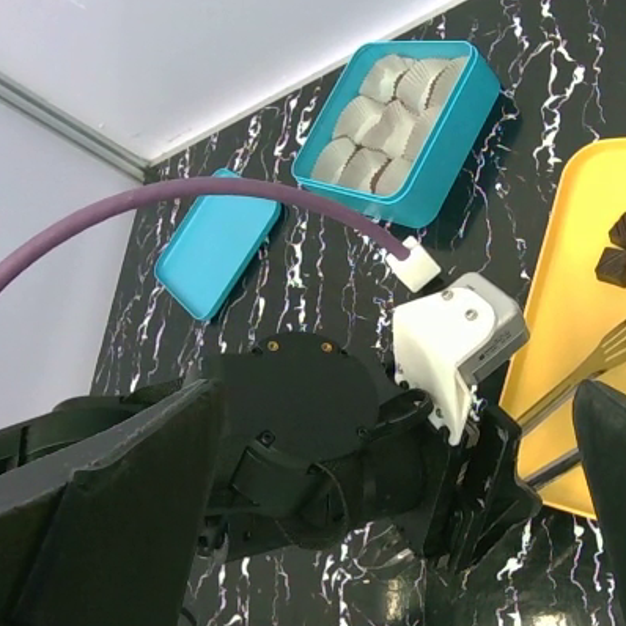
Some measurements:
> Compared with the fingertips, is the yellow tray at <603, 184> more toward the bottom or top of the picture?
top
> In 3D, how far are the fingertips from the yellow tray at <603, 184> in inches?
17.0in
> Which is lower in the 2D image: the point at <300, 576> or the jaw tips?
the point at <300, 576>
